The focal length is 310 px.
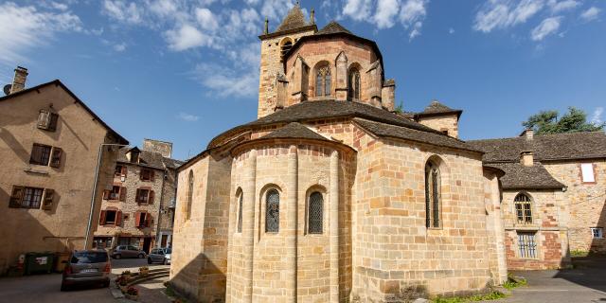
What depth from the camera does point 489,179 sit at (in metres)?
13.2

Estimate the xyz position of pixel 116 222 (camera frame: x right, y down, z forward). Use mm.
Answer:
(-17188, 6516, 28984)

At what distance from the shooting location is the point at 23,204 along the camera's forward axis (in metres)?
16.3

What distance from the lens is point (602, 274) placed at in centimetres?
1588

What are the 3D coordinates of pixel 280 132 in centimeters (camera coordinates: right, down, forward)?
(-73, -64, 1035)

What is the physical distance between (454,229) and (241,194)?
711 cm

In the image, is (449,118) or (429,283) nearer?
(429,283)

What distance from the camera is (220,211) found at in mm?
11516

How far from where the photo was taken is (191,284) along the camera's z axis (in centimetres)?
1116

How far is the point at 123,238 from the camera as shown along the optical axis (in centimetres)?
2955

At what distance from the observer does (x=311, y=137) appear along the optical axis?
31.8 ft

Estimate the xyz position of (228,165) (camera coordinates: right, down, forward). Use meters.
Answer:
(-2.87, 0.53, 12.12)

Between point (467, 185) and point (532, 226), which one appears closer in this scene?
point (467, 185)

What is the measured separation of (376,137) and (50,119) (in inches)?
712

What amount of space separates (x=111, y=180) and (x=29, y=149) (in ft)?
14.5

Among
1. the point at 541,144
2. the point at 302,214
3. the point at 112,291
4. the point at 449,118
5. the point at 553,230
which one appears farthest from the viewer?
the point at 541,144

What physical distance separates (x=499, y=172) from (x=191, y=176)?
13.4 m

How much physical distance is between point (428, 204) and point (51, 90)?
20.6 metres

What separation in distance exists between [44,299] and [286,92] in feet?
44.4

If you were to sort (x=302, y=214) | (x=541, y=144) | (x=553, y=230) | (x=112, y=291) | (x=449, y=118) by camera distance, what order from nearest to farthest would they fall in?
(x=302, y=214) → (x=112, y=291) → (x=553, y=230) → (x=449, y=118) → (x=541, y=144)

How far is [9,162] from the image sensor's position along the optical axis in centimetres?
1608

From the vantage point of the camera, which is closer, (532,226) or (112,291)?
(112,291)

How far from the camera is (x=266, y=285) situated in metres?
8.84
